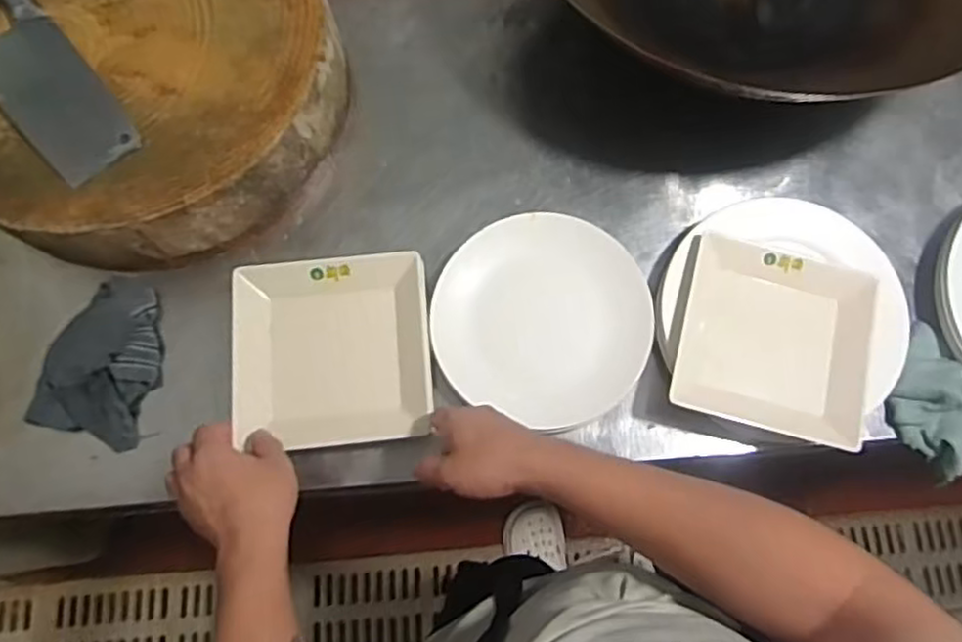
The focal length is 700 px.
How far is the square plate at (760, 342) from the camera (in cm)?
70.7
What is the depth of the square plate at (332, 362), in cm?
70.4
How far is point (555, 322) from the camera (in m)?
0.72
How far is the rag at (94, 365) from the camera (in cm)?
71.2
